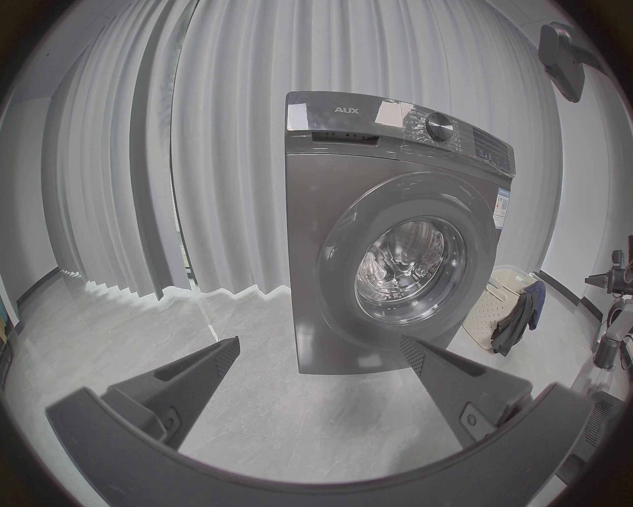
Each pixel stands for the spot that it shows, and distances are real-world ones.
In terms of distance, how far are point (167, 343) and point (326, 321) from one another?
82.4 cm

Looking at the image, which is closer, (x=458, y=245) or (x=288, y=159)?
(x=288, y=159)

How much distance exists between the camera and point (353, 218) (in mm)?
294

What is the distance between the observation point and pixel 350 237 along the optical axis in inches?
12.27

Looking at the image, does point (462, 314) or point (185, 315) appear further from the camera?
point (185, 315)

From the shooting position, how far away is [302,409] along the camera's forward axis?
0.448m

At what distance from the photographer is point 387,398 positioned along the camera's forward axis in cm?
47.0

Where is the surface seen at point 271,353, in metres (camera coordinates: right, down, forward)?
(-0.187, 0.427, 0.658)

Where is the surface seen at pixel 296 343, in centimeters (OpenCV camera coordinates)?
(-5.7, 27.4, 48.1)

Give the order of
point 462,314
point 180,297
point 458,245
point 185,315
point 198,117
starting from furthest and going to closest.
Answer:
point 180,297 > point 185,315 > point 198,117 > point 462,314 > point 458,245

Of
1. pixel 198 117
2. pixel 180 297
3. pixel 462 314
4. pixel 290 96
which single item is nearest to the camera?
pixel 290 96

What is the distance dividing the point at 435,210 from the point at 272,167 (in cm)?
75.0

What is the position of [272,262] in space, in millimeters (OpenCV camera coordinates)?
(-249, 57, 970)

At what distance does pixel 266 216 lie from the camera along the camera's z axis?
86.5 centimetres

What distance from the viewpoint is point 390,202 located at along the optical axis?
0.935 ft

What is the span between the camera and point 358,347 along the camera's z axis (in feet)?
1.571

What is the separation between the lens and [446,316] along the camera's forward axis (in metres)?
0.394

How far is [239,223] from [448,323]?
1010 mm

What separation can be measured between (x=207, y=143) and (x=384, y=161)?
846mm

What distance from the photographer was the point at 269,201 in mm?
844

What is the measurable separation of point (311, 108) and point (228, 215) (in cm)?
75.2

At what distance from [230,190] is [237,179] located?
2.80 inches

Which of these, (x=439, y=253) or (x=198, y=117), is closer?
(x=439, y=253)
